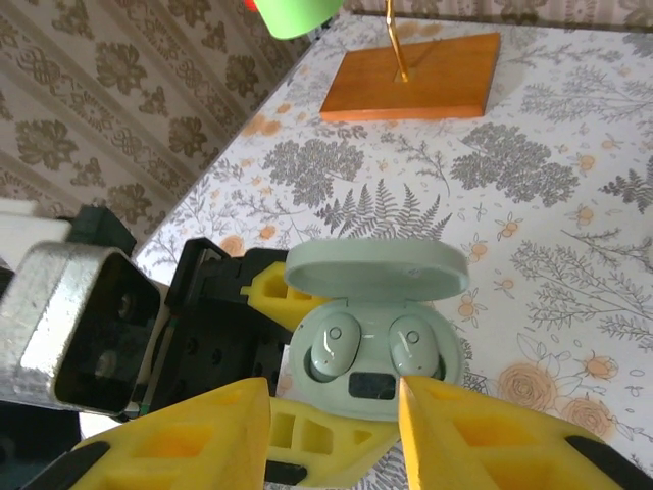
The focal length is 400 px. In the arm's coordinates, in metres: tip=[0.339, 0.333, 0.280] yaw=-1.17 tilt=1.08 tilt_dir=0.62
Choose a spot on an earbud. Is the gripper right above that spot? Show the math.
Earbud: pixel (337, 342)
Spot straight below the gripper: (383, 424)
Error right in the image ≈ -0.011 m
Error up in the image ≈ 0.025 m
Image right, in the arm's axes = (cos(yaw), sin(yaw)) = (cos(-1.17), sin(-1.17)) = (0.390, -0.921)
Image up, in the arm's axes = (-sin(yaw), cos(yaw)) = (0.921, 0.390)
Move = error right × image right + error up × image up = -0.011 × (0.390, -0.921) + 0.025 × (0.921, 0.390) = (0.019, 0.020) m
New position = tip + move = (0.339, 0.333) + (0.019, 0.020) = (0.358, 0.353) m
Distance to move = √(0.019² + 0.020²) = 0.028 m
Lined up (within 0.02 m)? 0.028 ≥ 0.02, so no
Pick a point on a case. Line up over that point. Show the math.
Case: pixel (378, 281)
Spot straight below the gripper: (383, 424)
Error right in the image ≈ 0.008 m
Error up in the image ≈ 0.039 m
Image right, in the arm's axes = (cos(yaw), sin(yaw)) = (cos(-1.17), sin(-1.17)) = (0.390, -0.921)
Image up, in the arm's axes = (-sin(yaw), cos(yaw)) = (0.921, 0.390)
Move = error right × image right + error up × image up = 0.008 × (0.390, -0.921) + 0.039 × (0.921, 0.390) = (0.039, 0.008) m
New position = tip + move = (0.339, 0.333) + (0.039, 0.008) = (0.378, 0.341) m
Distance to move = √(0.039² + 0.008²) = 0.040 m
Lined up before the move (within 0.02 m)? 0.040 ≥ 0.02, so no
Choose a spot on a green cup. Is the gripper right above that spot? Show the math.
Green cup: pixel (289, 19)
Spot straight below the gripper: (383, 424)
Error right in the image ≈ -0.058 m
Error up in the image ≈ 0.331 m
Image right, in the arm's axes = (cos(yaw), sin(yaw)) = (cos(-1.17), sin(-1.17)) = (0.390, -0.921)
Image up, in the arm's axes = (-sin(yaw), cos(yaw)) = (0.921, 0.390)
Move = error right × image right + error up × image up = -0.058 × (0.390, -0.921) + 0.331 × (0.921, 0.390) = (0.282, 0.183) m
New position = tip + move = (0.339, 0.333) + (0.282, 0.183) = (0.621, 0.516) m
Distance to move = √(0.282² + 0.183²) = 0.336 m
Lined up (within 0.02 m)? 0.336 ≥ 0.02, so no
